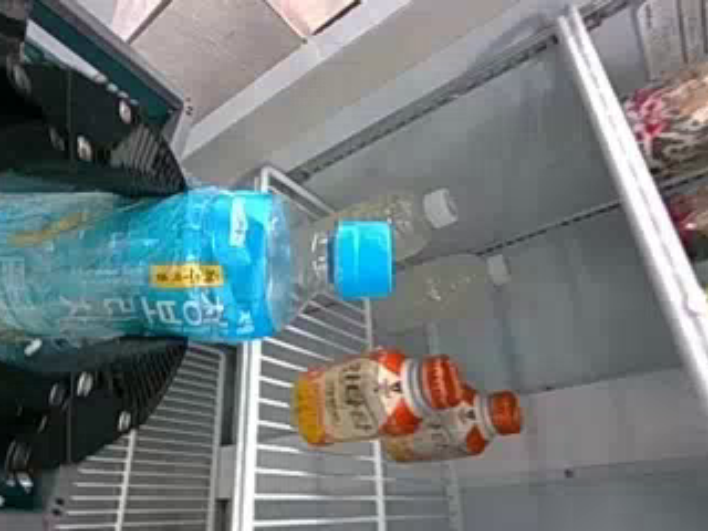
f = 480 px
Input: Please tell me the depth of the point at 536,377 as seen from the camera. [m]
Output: 0.587 m
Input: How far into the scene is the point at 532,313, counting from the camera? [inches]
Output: 24.2 in
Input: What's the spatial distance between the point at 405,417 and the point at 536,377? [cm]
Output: 30.3 cm
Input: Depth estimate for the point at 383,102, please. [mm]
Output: 412 mm
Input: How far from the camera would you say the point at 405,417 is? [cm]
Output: 34.7 cm
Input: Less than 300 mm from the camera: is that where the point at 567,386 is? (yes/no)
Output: no
